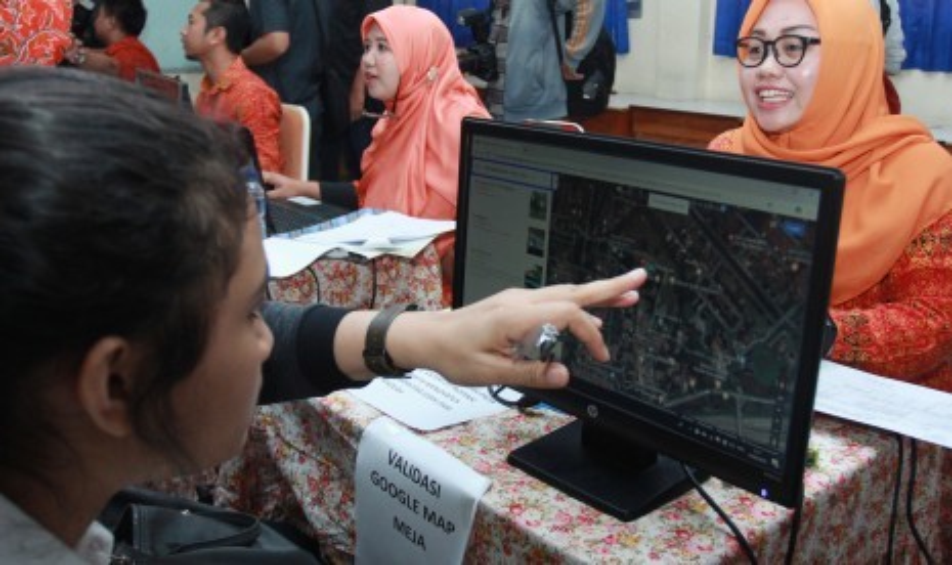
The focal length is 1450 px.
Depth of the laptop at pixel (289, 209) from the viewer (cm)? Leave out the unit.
257

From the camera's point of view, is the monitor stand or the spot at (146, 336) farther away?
monitor stand

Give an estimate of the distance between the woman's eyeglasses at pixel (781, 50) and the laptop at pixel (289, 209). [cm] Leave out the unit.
91

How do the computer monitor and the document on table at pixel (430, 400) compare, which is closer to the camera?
computer monitor

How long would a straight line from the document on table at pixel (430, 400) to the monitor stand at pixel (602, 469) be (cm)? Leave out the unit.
26

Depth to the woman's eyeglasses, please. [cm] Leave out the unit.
215

